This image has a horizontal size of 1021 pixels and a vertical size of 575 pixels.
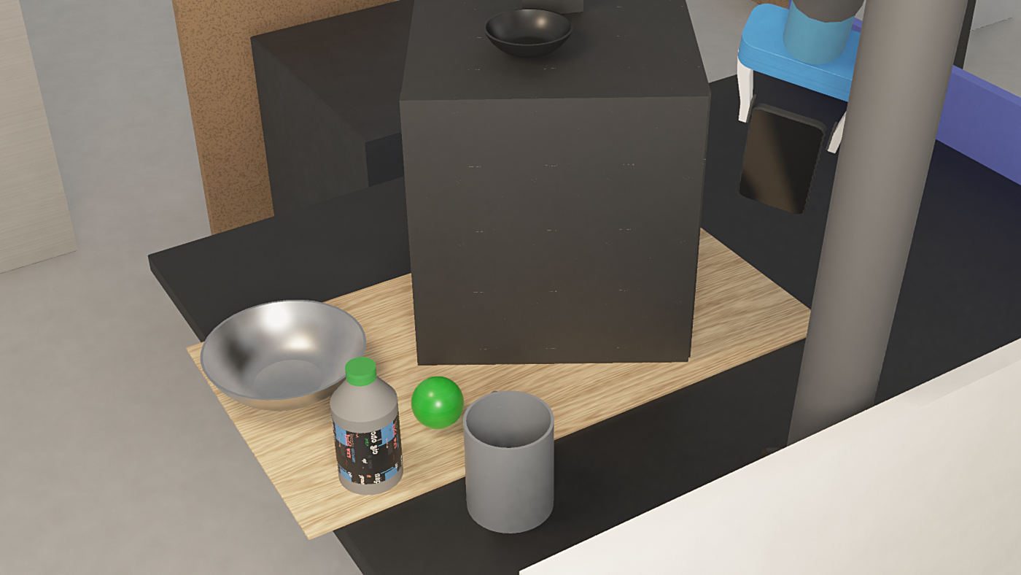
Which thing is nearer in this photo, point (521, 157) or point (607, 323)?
point (521, 157)

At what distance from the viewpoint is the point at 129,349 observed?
2962 millimetres

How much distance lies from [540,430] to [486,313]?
201 mm

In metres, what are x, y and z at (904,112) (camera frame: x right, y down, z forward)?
(0.261, -0.115, 0.886)

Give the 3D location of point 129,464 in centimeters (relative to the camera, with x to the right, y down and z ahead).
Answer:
(-75.5, 35.0, 265.4)

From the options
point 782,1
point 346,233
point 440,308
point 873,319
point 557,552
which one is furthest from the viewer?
point 782,1

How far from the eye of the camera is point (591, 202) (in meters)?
1.404

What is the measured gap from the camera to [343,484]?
1.362 m

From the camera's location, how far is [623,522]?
132.2 centimetres

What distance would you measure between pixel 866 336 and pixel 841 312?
1.19 inches

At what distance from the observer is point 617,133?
1358 millimetres

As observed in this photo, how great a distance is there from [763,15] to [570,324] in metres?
0.432

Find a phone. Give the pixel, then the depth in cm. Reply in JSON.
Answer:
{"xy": [780, 157], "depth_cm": 135.2}

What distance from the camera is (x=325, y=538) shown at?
8.132 ft

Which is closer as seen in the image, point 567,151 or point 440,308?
point 567,151

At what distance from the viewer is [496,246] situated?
1435mm

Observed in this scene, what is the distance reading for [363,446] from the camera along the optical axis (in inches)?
51.84

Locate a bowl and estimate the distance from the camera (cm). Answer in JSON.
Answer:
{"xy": [282, 353], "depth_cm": 154.0}

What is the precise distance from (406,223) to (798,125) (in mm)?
644
